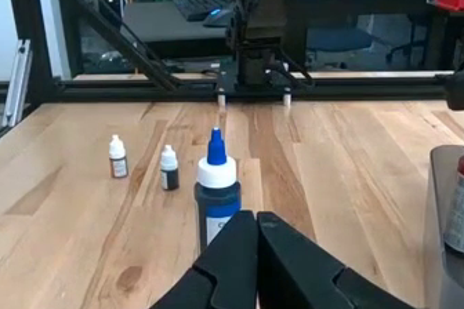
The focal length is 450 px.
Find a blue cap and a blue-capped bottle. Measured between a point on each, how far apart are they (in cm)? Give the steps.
Blue cap: pixel (216, 159), depth: about 31.3 cm
Blue-capped bottle: pixel (216, 189), depth: about 31.3 cm
Gap across the image: about 2.1 cm
Depth gap = 31.3 - 31.3 = 0.0 cm
Total distance = sqrt(gap across the image^2 + depth gap^2) = sqrt(2.1^2 + 0.0^2) = 2.1 cm
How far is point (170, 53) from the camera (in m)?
1.018
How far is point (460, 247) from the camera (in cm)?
35.1
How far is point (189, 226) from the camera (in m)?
0.416
